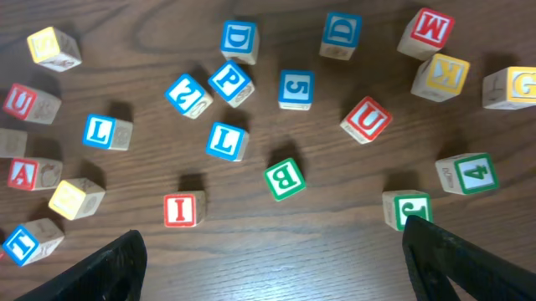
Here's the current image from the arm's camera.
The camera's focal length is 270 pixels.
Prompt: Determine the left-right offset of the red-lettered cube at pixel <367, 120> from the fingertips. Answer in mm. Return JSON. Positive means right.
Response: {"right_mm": 89}

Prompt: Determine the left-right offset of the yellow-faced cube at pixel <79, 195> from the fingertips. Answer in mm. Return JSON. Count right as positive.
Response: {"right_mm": -181}

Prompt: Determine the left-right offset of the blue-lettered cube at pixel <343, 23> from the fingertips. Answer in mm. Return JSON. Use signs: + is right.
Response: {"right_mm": 70}

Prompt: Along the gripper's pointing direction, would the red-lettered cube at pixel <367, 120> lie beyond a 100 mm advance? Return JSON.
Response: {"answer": true}

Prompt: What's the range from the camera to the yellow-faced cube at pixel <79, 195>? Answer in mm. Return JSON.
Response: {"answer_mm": 261}

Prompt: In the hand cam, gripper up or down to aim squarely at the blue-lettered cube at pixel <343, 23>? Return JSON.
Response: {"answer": "up"}

